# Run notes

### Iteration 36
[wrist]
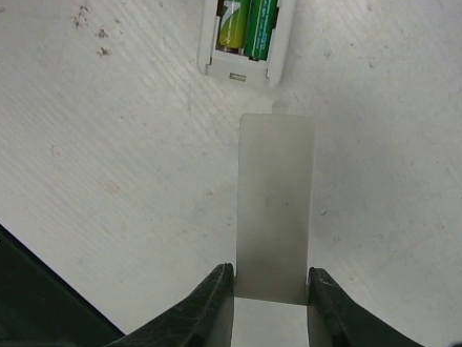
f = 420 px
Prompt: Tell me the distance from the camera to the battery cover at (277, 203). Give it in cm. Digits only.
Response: 13.0


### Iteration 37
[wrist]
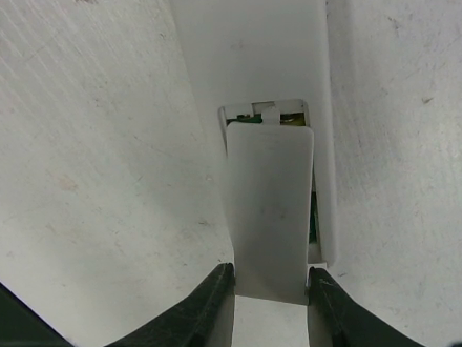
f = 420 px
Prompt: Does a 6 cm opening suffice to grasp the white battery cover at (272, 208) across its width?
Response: Yes

